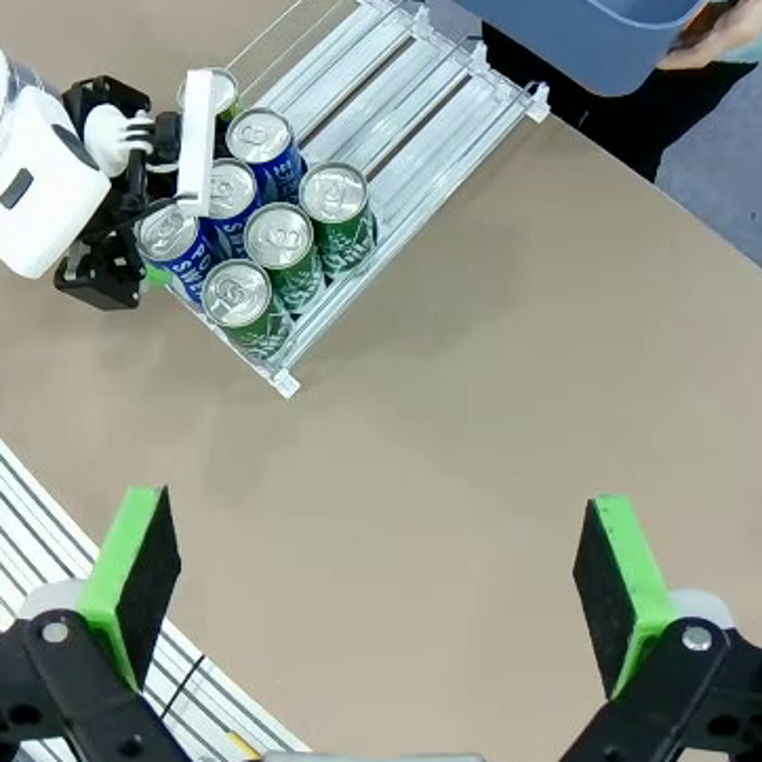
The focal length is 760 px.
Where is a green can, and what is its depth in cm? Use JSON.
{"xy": [278, 236], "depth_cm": 55.2}
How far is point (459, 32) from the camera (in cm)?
180.0
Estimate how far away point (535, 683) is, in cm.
56.8
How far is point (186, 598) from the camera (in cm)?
60.7
